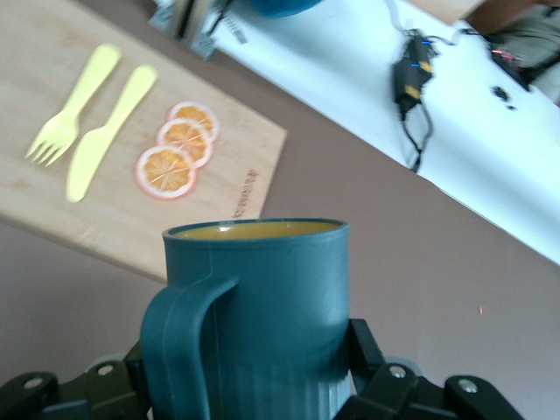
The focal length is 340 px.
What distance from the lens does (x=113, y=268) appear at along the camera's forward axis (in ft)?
1.008

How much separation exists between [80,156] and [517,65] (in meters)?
1.247

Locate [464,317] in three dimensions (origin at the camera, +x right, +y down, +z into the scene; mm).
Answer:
(280, 160, 519)

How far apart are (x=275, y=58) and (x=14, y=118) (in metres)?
0.361

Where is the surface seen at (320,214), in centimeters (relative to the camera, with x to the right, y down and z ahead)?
(5.0, 0.1, 45.1)

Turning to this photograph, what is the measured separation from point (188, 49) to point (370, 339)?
0.428m

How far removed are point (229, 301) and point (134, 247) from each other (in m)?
0.238

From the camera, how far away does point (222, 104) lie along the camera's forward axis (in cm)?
41.6

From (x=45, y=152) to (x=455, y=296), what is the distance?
0.562 meters

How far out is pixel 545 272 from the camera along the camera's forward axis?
69.2 cm

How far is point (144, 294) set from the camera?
31.2 centimetres

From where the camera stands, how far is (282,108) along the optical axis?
48.7 cm

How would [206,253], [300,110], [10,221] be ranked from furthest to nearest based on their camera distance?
[300,110] > [10,221] > [206,253]

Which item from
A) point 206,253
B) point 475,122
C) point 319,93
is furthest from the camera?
point 475,122

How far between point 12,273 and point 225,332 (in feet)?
0.843

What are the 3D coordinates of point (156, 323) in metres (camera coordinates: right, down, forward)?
(-0.034, 0.030, 0.091)

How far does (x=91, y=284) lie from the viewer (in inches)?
11.56

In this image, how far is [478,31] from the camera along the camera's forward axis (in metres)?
1.047

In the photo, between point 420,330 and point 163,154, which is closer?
point 163,154

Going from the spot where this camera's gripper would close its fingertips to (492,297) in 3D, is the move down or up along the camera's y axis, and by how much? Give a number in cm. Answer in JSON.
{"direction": "down", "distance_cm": 8.1}

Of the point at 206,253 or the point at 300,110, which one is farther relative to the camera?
the point at 300,110

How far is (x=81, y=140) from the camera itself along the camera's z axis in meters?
0.316

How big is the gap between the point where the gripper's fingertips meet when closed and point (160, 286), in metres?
0.191

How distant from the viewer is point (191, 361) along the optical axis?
88 millimetres

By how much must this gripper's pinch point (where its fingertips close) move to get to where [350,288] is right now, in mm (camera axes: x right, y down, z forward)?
(96, 33, 268)

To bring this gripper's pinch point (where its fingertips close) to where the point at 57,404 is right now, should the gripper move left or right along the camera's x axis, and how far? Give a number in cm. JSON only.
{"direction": "left", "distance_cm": 5.6}

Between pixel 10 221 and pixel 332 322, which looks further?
pixel 10 221
